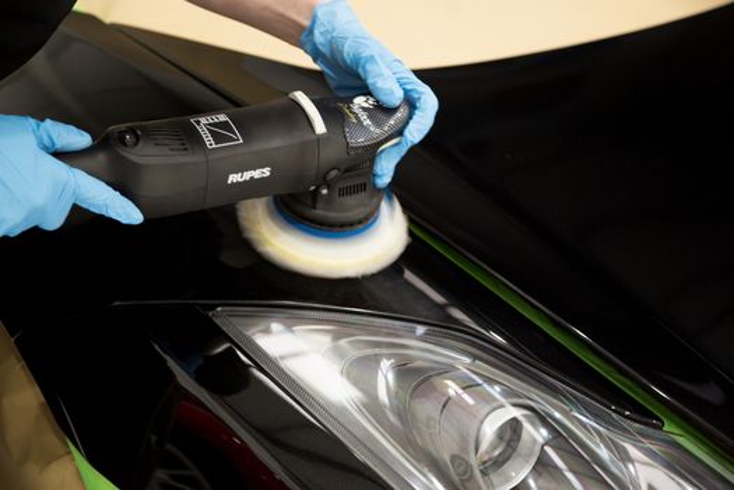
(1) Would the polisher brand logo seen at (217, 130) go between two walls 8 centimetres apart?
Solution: yes
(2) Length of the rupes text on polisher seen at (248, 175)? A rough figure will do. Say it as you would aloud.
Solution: four centimetres
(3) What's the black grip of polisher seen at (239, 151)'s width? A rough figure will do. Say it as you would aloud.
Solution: eight centimetres
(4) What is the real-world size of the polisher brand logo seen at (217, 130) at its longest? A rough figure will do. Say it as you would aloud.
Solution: five centimetres
